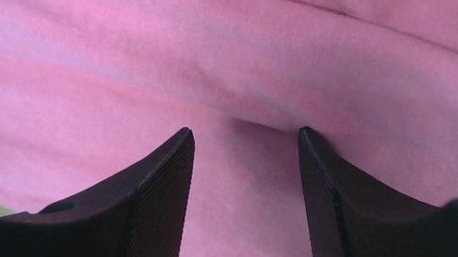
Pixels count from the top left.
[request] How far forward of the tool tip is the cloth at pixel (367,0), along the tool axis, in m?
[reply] 0.028
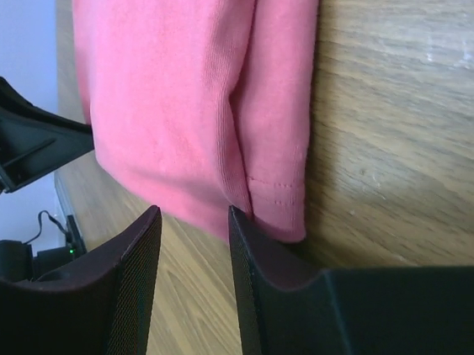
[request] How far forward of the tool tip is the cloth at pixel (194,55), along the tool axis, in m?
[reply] 0.042
